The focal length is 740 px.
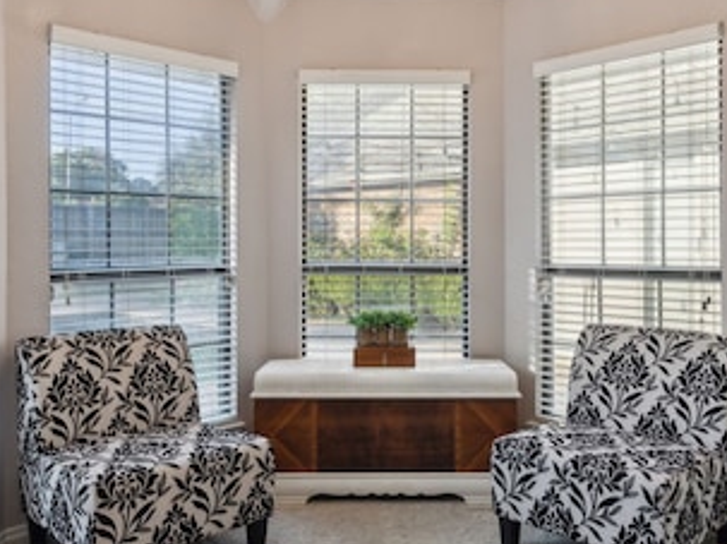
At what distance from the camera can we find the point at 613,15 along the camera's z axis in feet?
11.4

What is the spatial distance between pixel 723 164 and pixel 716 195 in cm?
14

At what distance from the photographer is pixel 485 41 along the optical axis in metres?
3.91

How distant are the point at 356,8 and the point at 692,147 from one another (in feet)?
6.02

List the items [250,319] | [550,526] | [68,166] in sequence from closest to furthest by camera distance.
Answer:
[550,526], [68,166], [250,319]

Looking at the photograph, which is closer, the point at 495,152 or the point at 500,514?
the point at 500,514

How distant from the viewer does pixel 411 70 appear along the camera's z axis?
3.89 m

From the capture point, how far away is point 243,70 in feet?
12.5

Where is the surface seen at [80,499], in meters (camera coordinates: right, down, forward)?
(-0.95, 0.76, 2.54)

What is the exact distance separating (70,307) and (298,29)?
182cm

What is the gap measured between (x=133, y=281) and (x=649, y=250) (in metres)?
2.41

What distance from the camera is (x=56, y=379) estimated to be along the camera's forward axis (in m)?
2.96

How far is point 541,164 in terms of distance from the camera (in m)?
3.77

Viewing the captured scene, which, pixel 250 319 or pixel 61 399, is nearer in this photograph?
pixel 61 399

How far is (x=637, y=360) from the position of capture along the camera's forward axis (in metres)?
3.14

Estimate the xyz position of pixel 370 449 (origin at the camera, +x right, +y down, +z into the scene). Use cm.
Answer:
(4, 84, 354)

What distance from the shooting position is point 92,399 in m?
3.03

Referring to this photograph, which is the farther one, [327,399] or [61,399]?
[327,399]

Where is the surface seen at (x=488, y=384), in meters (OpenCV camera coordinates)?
(0.59, 0.53, 3.52)

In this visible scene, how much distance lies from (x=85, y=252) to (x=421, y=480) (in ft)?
6.11

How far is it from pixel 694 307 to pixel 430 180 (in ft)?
4.78

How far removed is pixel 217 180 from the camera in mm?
3770

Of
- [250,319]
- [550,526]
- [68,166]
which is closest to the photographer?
[550,526]
